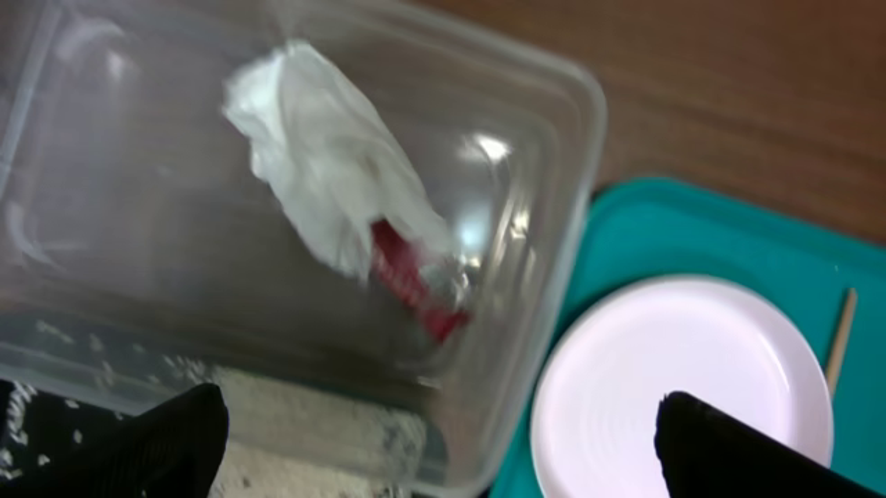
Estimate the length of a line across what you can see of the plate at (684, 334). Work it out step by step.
Real span ≈ 17.7 cm
Opposite edges: (533, 411), (815, 358)
Span in pixels = √((815 − 533)² + (411 − 358)²) = 287 px
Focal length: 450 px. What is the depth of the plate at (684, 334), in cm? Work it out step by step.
Distance = focal length × real span / span in pixels = 450 × 17.7 / 287 = 27.8 cm
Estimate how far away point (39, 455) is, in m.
0.270
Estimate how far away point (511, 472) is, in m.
0.288
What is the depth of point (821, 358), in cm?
29.7
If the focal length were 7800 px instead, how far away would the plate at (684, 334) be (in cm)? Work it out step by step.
Distance = focal length × real span / span in pixels = 7800 × 17.7 / 287 = 481.0 cm
